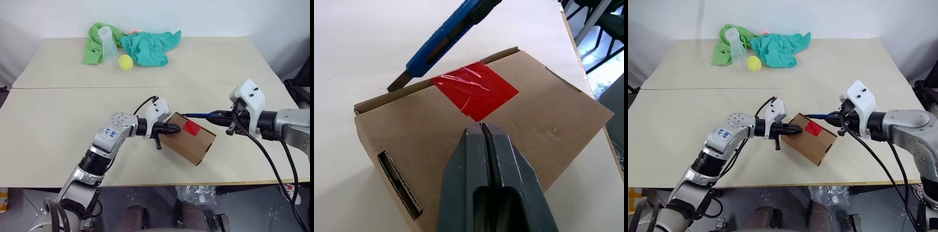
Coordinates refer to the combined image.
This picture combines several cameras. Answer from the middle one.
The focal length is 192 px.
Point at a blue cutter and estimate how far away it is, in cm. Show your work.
Position in the image: (444, 39)
Edge pixels: (433, 34), (448, 49)
Size in pixels = sqrt((448 - 433)**2 + (49 - 34)**2) = 21 px
Real size ~ 1.3 cm
Depth = focal length * real size / size in pixels = 192 * 1.3 / 21 = 11.9 cm
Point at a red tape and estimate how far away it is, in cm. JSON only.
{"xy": [474, 89], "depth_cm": 13.6}
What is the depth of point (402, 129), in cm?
10.2
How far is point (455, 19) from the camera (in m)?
0.106
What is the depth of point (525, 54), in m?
0.180
